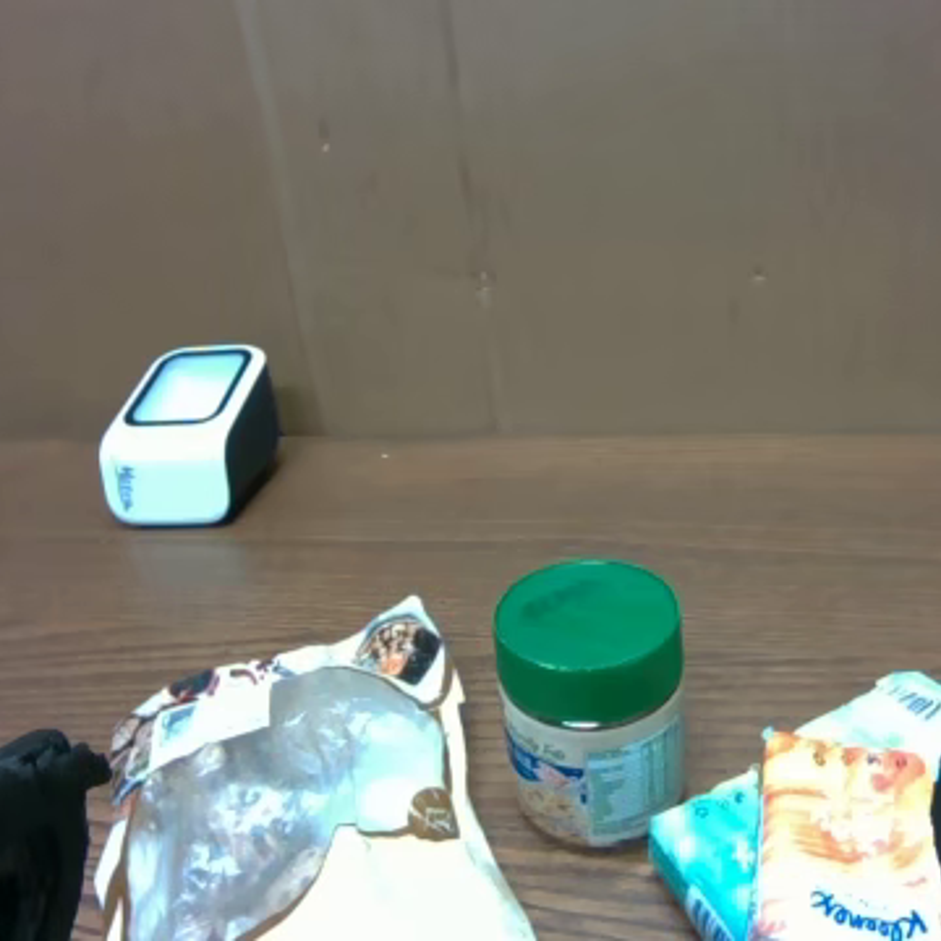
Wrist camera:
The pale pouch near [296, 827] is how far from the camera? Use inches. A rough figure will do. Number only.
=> 11
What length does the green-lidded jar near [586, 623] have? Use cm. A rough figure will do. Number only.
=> 10
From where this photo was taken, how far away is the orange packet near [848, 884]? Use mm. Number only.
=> 230
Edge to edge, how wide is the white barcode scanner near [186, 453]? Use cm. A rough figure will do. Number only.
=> 12
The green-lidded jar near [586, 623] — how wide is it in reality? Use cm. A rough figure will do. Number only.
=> 6
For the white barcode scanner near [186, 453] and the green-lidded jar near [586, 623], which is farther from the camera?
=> white barcode scanner
